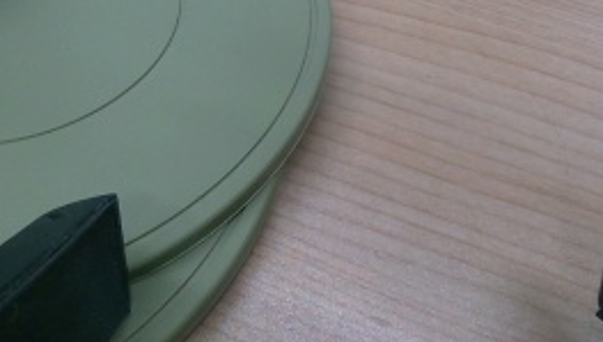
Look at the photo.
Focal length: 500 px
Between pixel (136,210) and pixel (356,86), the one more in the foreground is pixel (136,210).
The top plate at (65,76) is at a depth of 10.8 cm.
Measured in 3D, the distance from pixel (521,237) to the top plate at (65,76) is 10.7 cm.
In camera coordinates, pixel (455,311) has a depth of 10.4 cm.
